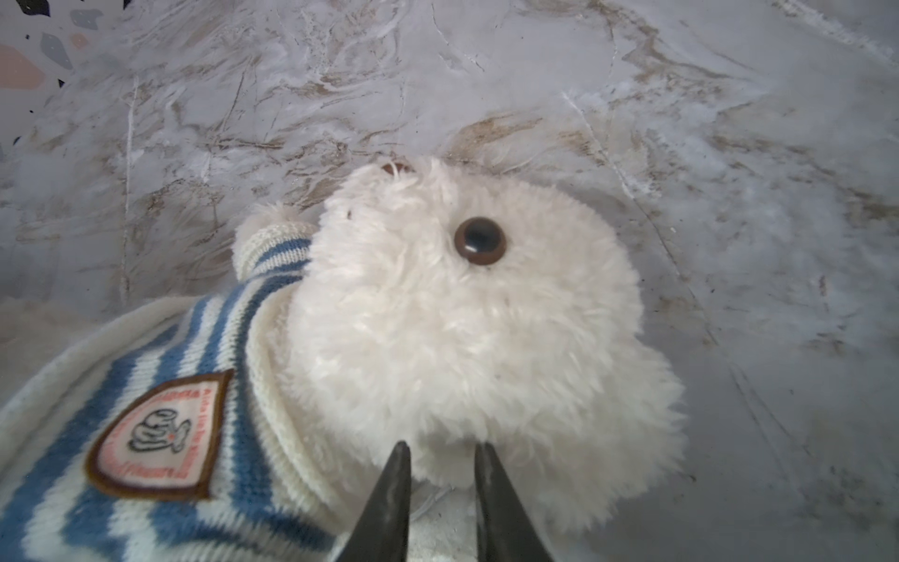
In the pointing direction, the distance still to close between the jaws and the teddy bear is 1.5 cm.
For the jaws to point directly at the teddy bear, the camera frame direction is up.
